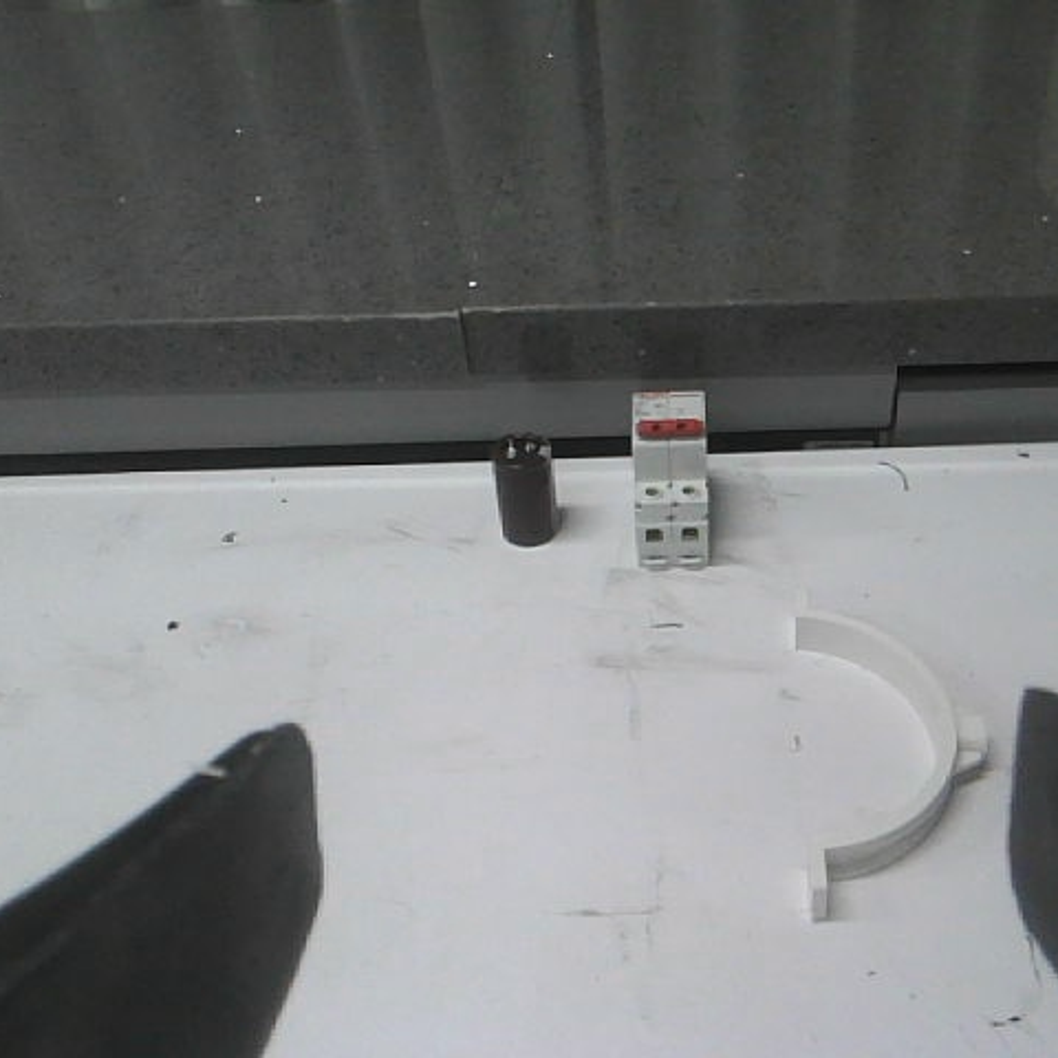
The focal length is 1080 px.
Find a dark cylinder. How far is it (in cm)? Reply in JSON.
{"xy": [523, 479], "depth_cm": 51.9}
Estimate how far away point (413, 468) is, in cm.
59.8
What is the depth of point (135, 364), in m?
0.558
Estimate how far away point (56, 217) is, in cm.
64.6
